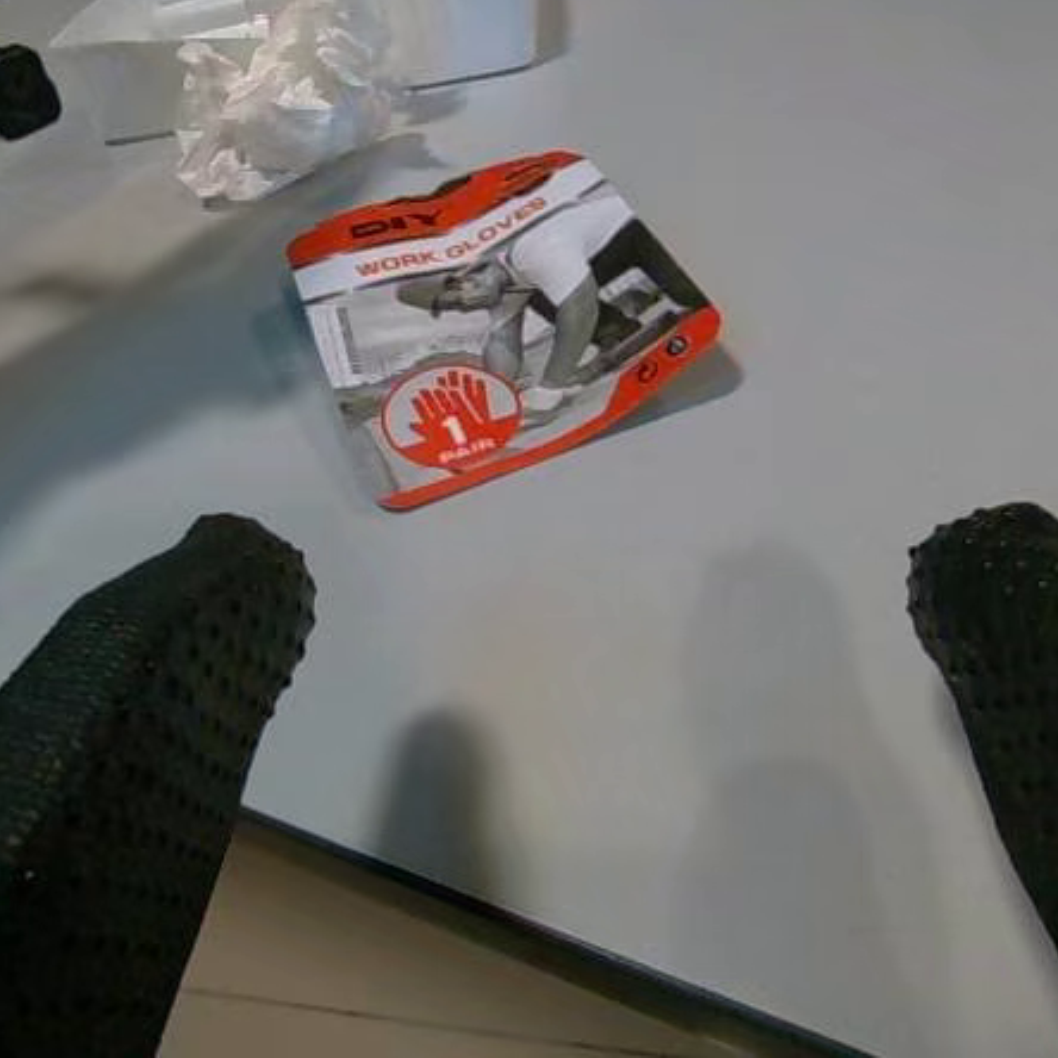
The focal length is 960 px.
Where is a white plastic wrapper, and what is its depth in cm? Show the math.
Pixel: (265, 122)
Edge pixels: (183, 60), (390, 56)
Size in the image = √((390 − 183)² + (60 − 56)²) = 207 px
Actual size ≈ 6.0 cm
Distance from the camera = focal length × actual size / size in the image = 960 × 6.0 / 207 = 27.8 cm
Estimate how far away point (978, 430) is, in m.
0.161
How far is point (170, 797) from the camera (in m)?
0.072
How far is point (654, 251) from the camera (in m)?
0.188
